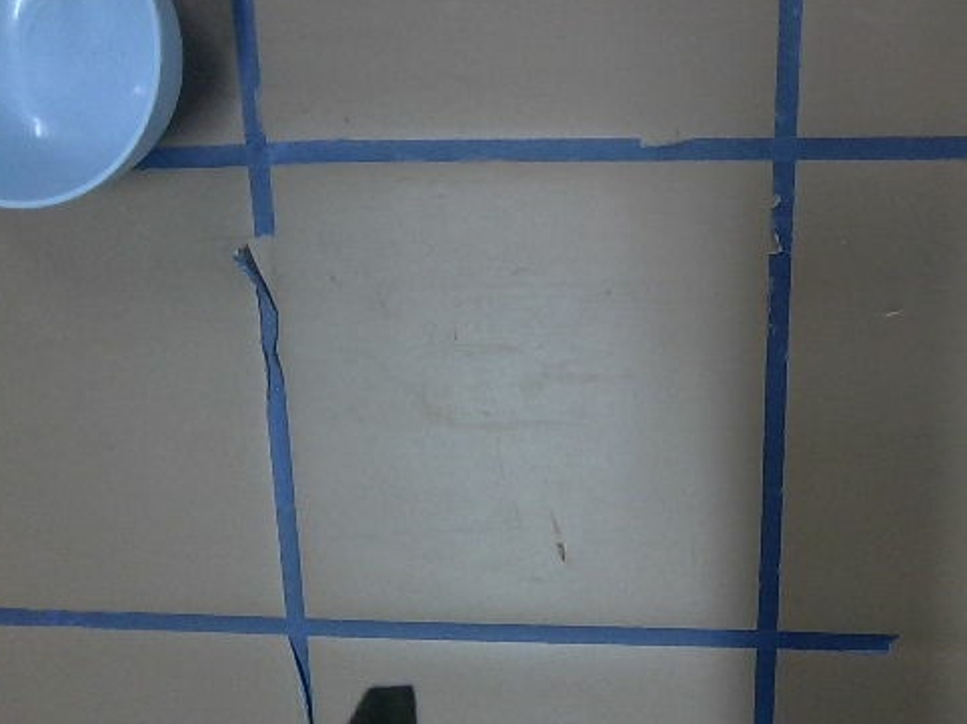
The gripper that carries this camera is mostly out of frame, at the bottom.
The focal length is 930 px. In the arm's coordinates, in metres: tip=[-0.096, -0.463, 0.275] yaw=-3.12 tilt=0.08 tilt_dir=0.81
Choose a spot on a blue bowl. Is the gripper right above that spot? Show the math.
Blue bowl: at (79, 47)
Where the gripper would land: (685, 393)
Gap right in the image: about -0.268 m
Gap up in the image: about 0.164 m
Image right, in the arm's axes = (cos(yaw), sin(yaw)) = (cos(-3.12), sin(-3.12)) = (-1.000, -0.022)
Image up, in the arm's axes = (-sin(yaw), cos(yaw)) = (0.022, -1.000)
Move = gap right * image right + gap up * image up = -0.268 * (-1.000, -0.022) + 0.164 * (0.022, -1.000) = (0.272, -0.158) m
Goal = tip + move = (-0.096, -0.463) + (0.272, -0.158) = (0.176, -0.621) m
Length of the move = sqrt(0.272^2 + (-0.158)^2) = 0.315 m
Lined up (within 0.02 m)? 0.315 >= 0.02, so no
